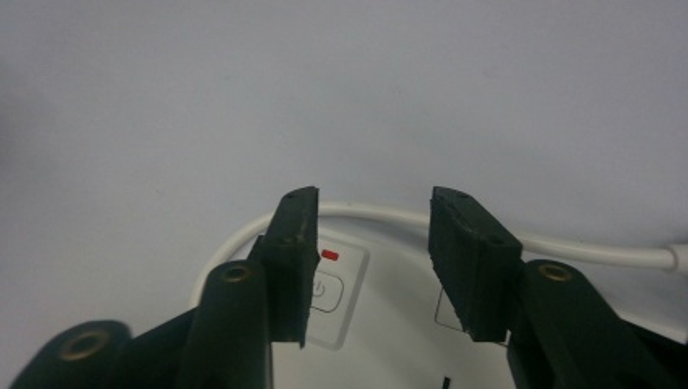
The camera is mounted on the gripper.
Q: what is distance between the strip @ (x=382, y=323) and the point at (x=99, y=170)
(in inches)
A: About 7.2 inches
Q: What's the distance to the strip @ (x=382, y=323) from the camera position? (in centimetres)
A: About 12.4 centimetres
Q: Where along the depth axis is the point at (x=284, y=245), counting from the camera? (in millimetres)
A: About 75 millimetres
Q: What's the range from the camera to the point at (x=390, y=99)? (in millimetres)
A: About 191 millimetres
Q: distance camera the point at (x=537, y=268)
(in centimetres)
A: About 6.9 centimetres
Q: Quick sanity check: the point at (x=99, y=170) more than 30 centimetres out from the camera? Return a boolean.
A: False
